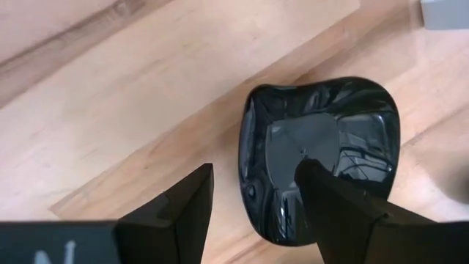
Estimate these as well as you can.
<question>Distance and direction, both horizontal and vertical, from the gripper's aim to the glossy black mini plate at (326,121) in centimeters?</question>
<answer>Right: 2.7 cm, then up: 2.7 cm</answer>
